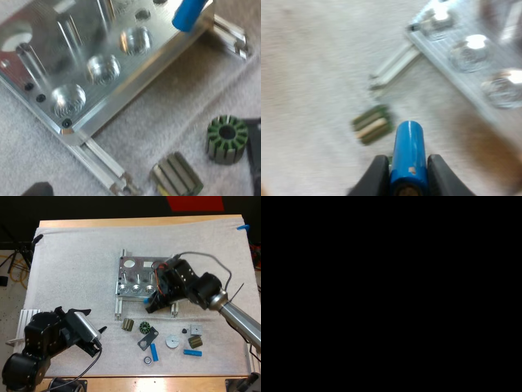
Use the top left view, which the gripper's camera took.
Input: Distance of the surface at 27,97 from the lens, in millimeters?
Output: about 393 millimeters
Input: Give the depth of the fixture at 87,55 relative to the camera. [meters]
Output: about 0.409 meters
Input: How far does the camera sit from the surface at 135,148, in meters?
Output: about 0.404 meters
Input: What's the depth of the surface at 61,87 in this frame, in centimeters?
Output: about 39.2 centimeters
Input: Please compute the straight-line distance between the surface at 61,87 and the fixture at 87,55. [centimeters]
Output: about 4.7 centimeters
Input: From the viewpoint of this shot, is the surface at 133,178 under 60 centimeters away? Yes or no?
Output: yes
